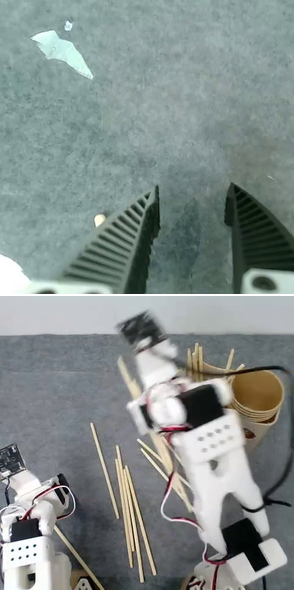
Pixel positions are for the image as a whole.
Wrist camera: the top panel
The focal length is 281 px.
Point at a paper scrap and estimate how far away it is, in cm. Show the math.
Pixel: (62, 51)
Endpoints: (35, 34), (91, 71)
Span in pixels = sqrt((91 - 35)**2 + (71 - 34)**2) = 67 px
Actual span ~ 4.0 cm
Depth = focal length * actual span / span in pixels = 281 * 4.0 / 67 = 16.8 cm
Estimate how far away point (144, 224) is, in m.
0.10
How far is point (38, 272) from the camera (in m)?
0.14
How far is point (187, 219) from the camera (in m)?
0.16
